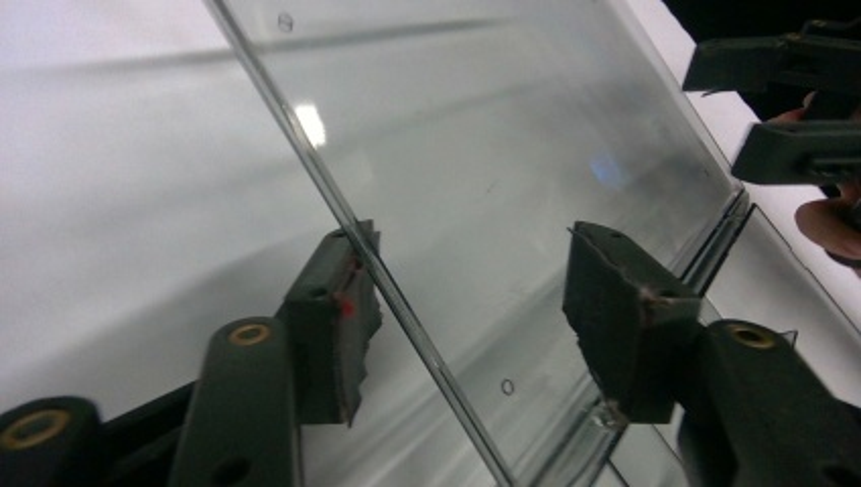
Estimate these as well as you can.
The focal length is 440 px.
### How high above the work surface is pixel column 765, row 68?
Its height is 6.8cm.

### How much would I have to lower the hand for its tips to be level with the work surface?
The tips are 3.2cm up.

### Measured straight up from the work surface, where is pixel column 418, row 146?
Its height is 0.0cm.

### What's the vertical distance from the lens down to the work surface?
The camera is at 11.6cm.

